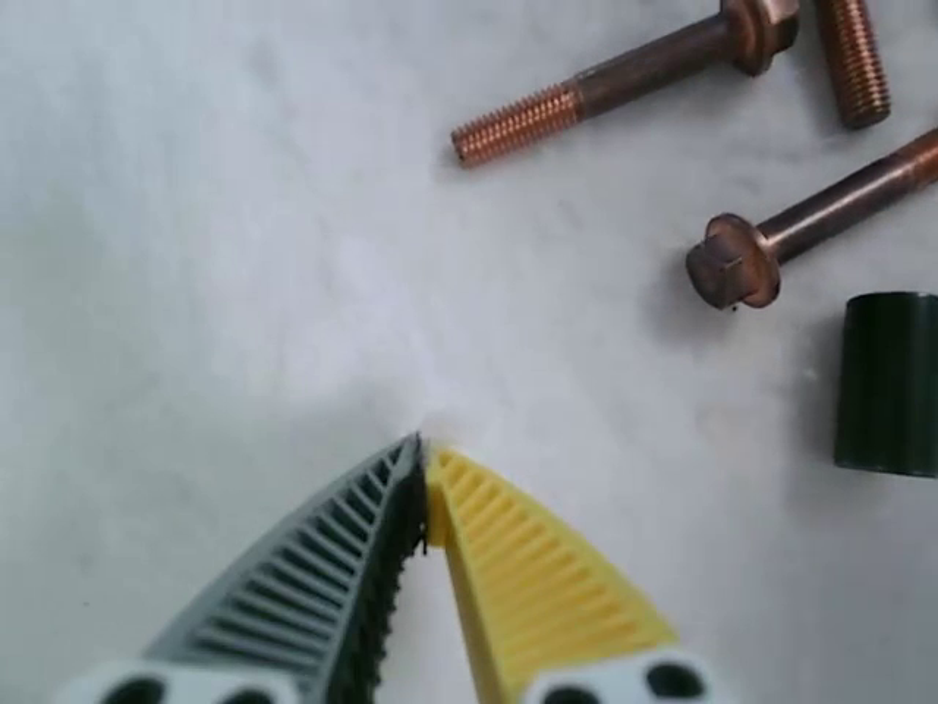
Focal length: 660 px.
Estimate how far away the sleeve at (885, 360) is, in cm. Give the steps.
True span ≈ 3.3 cm
Endpoints: (885, 292), (885, 473)
Apparent span = 473 - 292 = 181 px
Distance from the camera = focal length * true span / apparent span = 660 * 3.3 / 181 = 12.0 cm
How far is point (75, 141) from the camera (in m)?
0.146
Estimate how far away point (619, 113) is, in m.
0.141
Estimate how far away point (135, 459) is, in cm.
13.9
